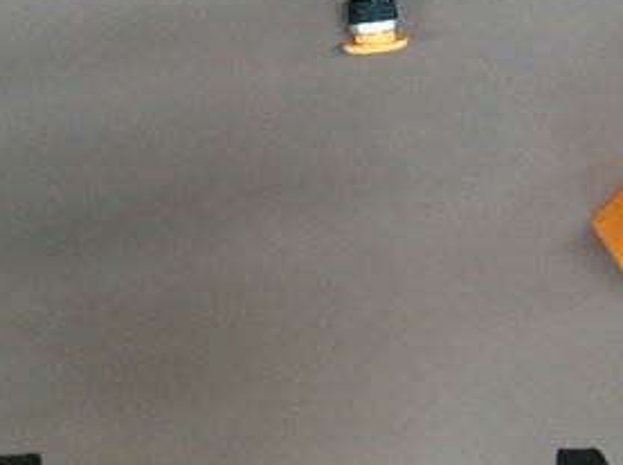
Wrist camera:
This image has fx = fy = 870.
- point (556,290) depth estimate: 58.6 centimeters
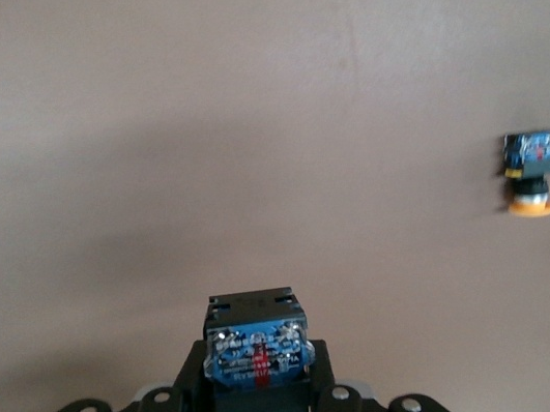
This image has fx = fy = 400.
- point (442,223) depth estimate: 39.7 centimeters
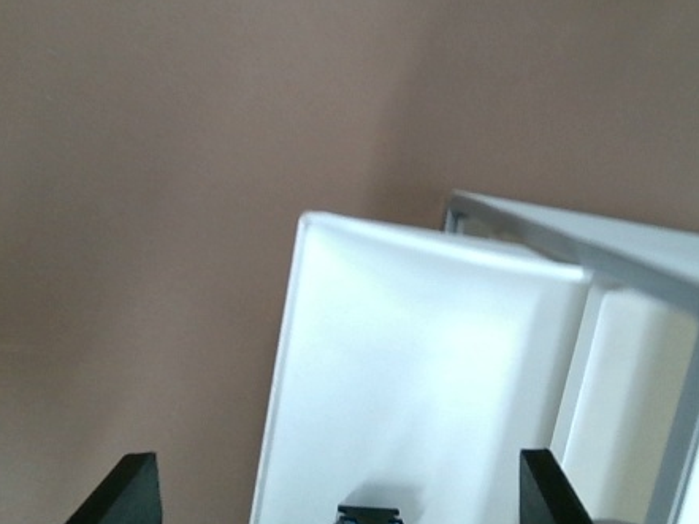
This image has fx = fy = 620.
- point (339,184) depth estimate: 42.9 centimeters
